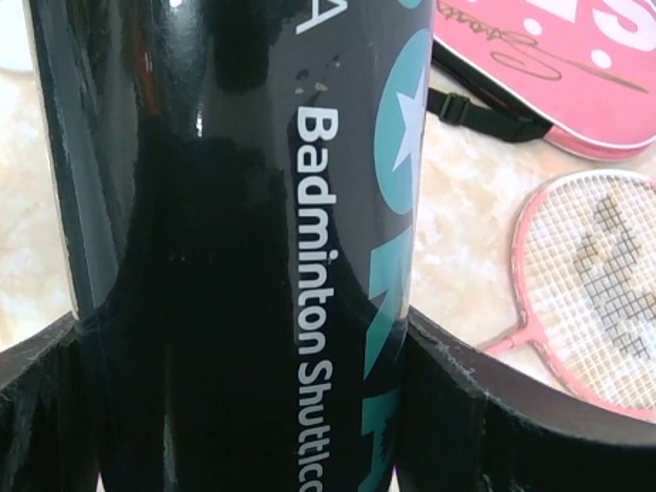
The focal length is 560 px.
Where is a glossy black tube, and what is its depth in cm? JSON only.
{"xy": [232, 34], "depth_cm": 7.0}
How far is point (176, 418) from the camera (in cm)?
9.1
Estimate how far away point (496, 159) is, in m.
0.46
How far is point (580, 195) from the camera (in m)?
0.47
